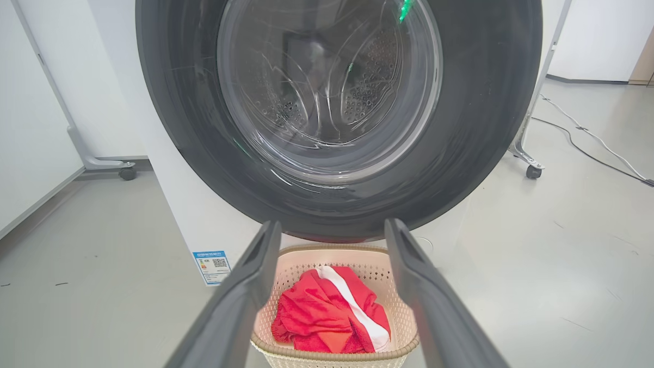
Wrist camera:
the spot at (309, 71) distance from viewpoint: 44 centimeters
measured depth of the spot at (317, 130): 48 centimeters
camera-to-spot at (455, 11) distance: 28 centimeters
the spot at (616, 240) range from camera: 75 centimeters
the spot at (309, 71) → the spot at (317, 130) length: 10 centimeters
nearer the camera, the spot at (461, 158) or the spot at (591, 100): The spot at (461, 158)
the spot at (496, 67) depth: 28 centimeters
